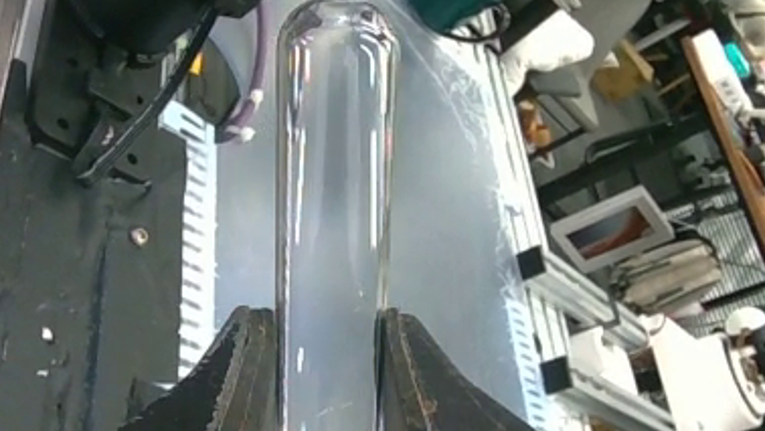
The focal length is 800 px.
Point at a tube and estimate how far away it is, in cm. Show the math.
Pixel: (336, 49)
Endpoints: (277, 277), (385, 278)
Span in pixels = √((385 - 277)² + (278 - 277)²) = 108 px
Real span ≈ 1.8 cm
Depth = focal length · real span / span in pixels = 800 · 1.8 / 108 = 13.3 cm
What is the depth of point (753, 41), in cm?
461.9
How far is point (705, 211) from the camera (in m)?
3.942
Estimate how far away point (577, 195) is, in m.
3.877
